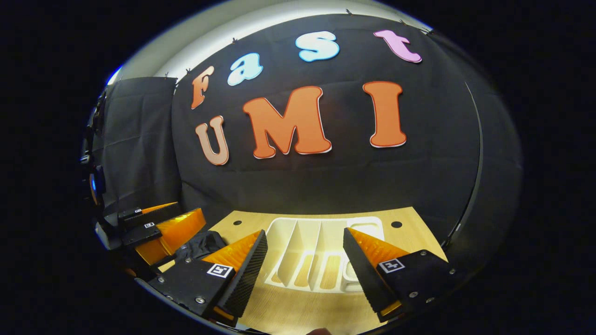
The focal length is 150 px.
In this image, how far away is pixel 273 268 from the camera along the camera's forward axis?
1.342ft

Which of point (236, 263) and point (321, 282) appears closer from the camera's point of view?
point (236, 263)

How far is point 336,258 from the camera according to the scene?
1.379 feet

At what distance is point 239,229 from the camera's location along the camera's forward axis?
0.73 metres

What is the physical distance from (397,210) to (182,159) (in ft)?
4.79

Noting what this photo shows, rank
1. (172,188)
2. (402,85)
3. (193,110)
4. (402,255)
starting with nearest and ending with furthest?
(402,255)
(402,85)
(193,110)
(172,188)

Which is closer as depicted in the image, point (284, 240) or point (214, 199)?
point (284, 240)

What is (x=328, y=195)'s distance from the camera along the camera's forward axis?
68.2 cm

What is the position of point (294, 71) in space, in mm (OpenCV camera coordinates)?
(-19, -460, 474)

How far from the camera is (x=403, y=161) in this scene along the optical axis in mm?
512

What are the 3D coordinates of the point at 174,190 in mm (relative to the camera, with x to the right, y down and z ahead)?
(-936, 153, 828)

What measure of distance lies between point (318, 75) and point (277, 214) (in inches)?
32.31

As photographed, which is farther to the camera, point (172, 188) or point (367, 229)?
point (172, 188)

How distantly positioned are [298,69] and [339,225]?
66.6cm

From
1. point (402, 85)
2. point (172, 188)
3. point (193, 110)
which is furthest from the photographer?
point (172, 188)

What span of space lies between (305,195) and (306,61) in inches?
27.12

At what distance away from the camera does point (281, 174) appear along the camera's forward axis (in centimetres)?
69.4

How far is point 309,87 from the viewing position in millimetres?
487

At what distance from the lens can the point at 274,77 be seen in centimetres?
50.5

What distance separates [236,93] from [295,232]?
2.367 ft

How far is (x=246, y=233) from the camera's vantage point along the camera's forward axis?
2.208 ft

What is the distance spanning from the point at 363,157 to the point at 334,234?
35.0cm

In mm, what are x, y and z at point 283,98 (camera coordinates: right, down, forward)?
(-64, -335, 536)
